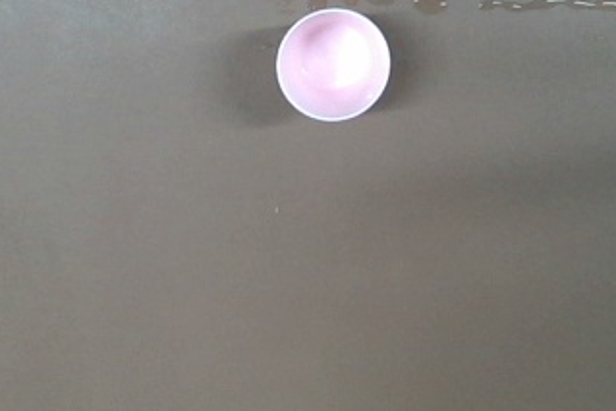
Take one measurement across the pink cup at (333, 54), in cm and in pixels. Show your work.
Physical size ~ 8.1 cm
Edges: (333, 8), (333, 120)
Size in pixels = 120 - 8 = 112 px
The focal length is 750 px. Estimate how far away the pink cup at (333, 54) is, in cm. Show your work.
Distance from the camera = focal length * physical size / size in pixels = 750 * 8.1 / 112 = 54.2 cm
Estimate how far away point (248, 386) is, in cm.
67.0
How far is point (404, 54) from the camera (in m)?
0.589
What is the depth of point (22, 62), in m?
0.606
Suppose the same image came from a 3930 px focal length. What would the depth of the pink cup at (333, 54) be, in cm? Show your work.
Distance from the camera = focal length * physical size / size in pixels = 3930 * 8.1 / 112 = 284.2 cm
